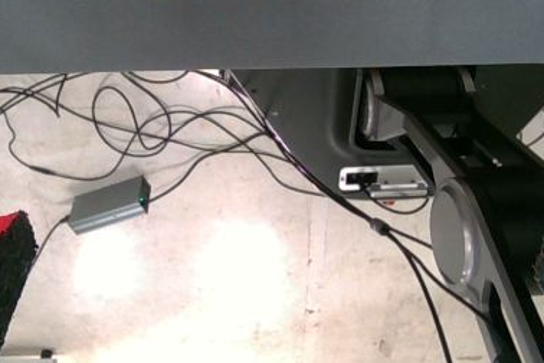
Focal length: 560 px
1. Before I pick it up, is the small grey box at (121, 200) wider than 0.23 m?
Nope
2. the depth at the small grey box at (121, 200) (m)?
1.4 m
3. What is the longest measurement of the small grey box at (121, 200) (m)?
0.2 m
